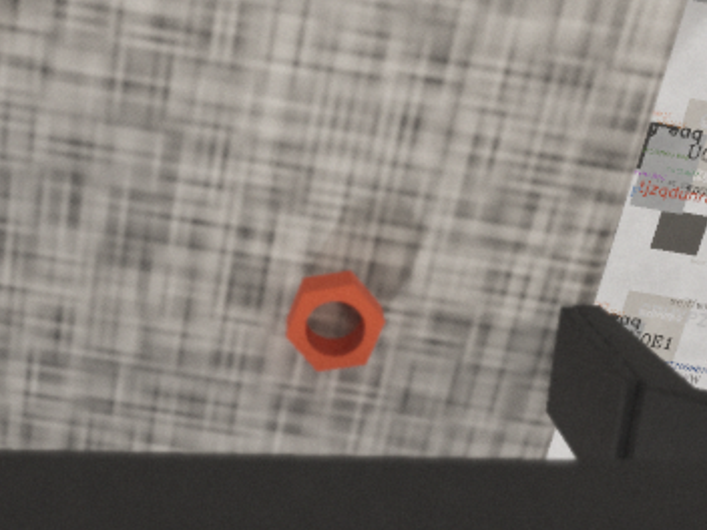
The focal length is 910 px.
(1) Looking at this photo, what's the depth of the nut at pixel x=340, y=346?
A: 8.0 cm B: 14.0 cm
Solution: B
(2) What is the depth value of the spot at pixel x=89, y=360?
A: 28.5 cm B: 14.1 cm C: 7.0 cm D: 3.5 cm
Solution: B
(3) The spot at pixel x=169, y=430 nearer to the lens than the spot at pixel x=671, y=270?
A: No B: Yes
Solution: B
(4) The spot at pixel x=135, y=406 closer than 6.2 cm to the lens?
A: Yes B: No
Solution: B
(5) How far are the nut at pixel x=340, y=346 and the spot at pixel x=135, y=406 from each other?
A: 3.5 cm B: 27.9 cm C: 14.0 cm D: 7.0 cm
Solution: A
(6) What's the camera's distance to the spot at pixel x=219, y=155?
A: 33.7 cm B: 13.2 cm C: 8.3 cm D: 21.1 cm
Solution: B
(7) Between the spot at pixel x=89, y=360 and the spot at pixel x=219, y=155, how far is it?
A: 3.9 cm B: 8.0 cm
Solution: A
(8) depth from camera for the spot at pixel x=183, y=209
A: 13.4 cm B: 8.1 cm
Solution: A
